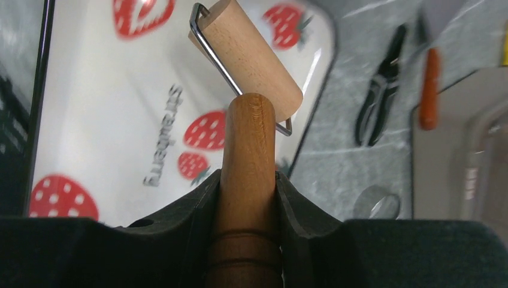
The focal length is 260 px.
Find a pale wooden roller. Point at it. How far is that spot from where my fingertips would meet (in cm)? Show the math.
Where the fingertips would meet: at (248, 175), depth ≈ 14.9 cm
Pale wooden roller: at (256, 69), depth ≈ 18.2 cm
Ahead = object depth - fingertip depth = 18.2 - 14.9 = 3.3 cm
Right of the fingertips ≈ 0.4 cm
Down from the fingertips ≈ -7.0 cm
Distance = sqrt(ahead^2 + right^2 + down^2) = sqrt(3.3^2 + 0.4^2 + (-7.0)^2) = 7.7 cm
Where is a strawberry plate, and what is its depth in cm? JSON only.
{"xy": [136, 92], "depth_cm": 24.1}
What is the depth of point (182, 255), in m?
0.073
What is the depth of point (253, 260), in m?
0.095
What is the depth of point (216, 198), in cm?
12.0
